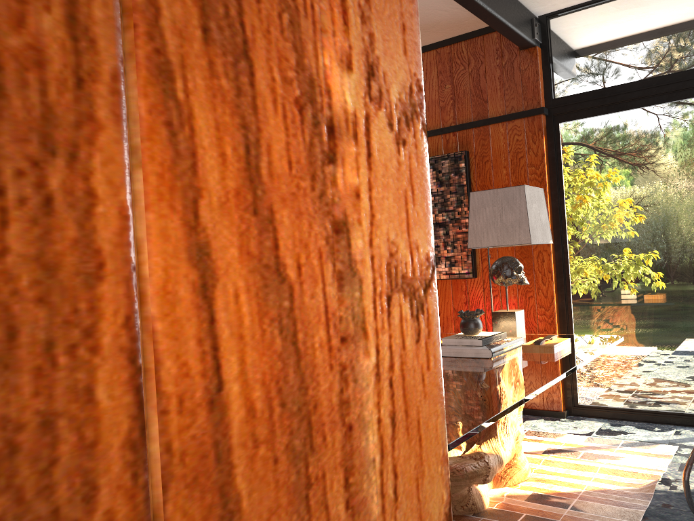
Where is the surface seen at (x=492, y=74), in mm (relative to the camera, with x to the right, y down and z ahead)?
(971, -1242, 4013)

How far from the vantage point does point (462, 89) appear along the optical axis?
414 cm

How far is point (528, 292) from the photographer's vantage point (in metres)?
3.91

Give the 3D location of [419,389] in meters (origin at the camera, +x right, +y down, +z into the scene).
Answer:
(0.03, 0.05, 0.25)

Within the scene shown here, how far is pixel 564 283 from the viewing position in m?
3.84

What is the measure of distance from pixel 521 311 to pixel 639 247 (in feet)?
3.76

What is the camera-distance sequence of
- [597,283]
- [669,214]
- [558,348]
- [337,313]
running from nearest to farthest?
[337,313] < [558,348] < [669,214] < [597,283]

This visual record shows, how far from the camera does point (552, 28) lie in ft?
12.6

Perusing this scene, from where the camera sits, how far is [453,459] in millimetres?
2312

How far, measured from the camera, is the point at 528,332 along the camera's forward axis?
3.92m

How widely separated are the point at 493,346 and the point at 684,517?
952mm

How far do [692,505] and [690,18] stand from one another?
2.65 meters

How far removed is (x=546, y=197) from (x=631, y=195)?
491 millimetres

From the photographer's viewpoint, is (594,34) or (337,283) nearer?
(337,283)

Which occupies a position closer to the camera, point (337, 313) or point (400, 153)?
point (337, 313)

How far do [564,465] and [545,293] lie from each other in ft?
4.02

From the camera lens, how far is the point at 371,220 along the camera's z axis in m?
0.23

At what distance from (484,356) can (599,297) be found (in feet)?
5.39

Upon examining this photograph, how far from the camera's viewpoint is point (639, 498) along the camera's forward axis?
2509 millimetres

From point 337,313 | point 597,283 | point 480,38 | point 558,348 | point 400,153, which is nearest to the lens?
point 337,313

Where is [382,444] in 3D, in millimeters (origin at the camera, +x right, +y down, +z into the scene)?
(13, 68, 222)

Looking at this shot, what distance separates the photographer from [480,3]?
3.14 metres

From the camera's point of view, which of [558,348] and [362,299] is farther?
[558,348]
